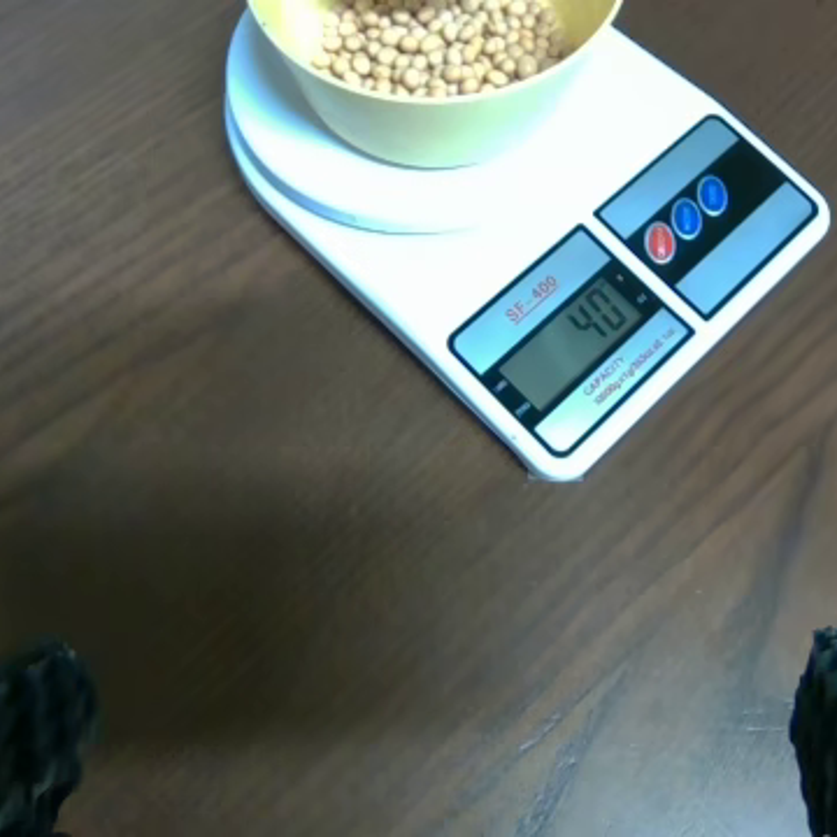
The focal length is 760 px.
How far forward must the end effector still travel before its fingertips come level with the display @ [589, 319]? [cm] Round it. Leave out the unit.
17
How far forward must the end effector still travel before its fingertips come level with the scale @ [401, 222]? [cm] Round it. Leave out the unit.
19
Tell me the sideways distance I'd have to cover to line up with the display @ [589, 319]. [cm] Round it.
5 right
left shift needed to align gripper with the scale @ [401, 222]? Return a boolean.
True
